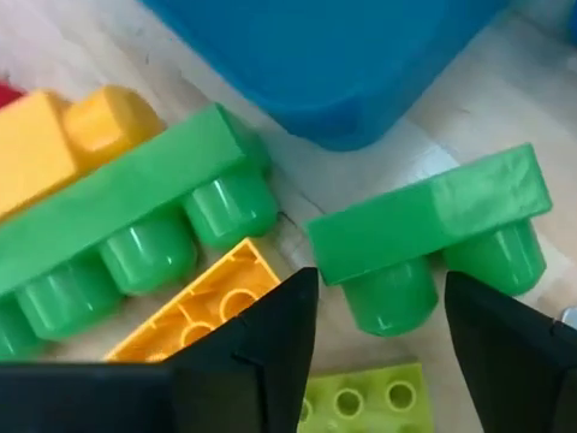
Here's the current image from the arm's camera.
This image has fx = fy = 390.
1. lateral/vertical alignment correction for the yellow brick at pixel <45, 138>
Left: 105 millimetres and up: 36 millimetres
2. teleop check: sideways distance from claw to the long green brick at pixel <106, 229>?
Left: 82 millimetres
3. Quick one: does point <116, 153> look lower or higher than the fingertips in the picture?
Higher
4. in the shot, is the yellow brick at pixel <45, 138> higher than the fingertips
Yes
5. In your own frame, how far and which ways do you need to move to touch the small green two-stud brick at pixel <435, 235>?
Right: 13 millimetres, up: 16 millimetres and back: 2 millimetres
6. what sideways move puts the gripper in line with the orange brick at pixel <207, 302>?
Left: 53 millimetres
